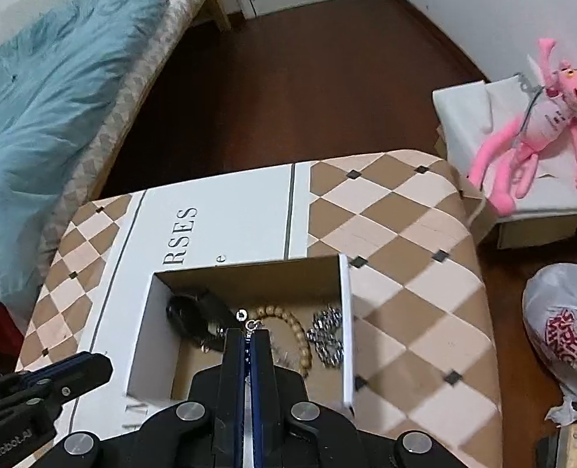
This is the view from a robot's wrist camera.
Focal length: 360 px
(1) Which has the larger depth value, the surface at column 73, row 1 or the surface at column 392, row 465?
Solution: the surface at column 73, row 1
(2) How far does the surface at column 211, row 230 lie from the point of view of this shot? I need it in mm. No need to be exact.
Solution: roughly 434 mm
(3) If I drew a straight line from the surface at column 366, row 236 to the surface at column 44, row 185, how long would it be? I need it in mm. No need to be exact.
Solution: roughly 546 mm
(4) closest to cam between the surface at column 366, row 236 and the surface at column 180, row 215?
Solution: the surface at column 366, row 236
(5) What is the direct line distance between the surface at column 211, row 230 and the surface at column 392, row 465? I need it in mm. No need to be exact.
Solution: roughly 390 mm
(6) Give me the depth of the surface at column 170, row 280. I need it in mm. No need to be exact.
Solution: roughly 328 mm
